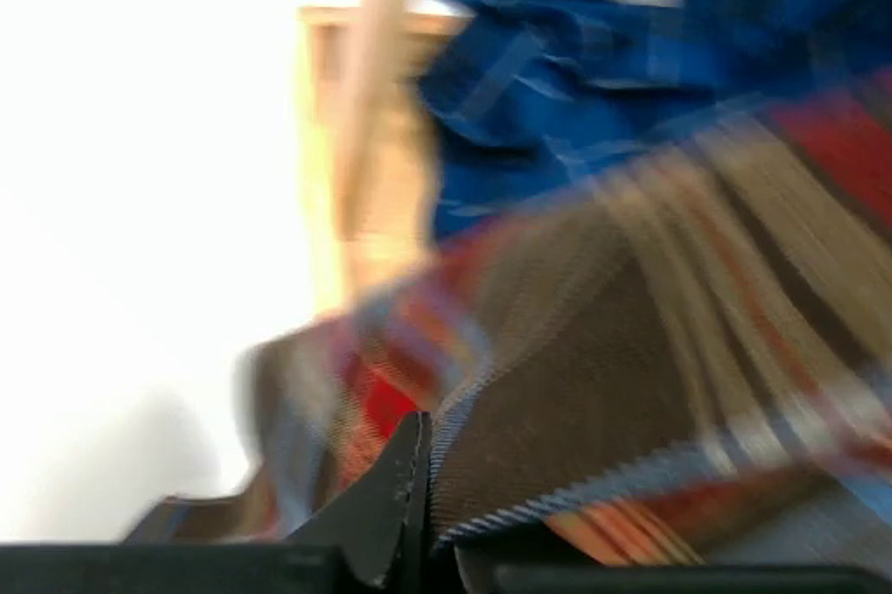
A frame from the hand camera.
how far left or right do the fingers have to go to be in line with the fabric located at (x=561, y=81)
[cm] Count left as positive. -8.5
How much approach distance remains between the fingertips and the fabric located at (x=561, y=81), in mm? 335
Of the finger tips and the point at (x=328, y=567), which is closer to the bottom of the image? the point at (x=328, y=567)
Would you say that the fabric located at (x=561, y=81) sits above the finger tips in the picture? yes
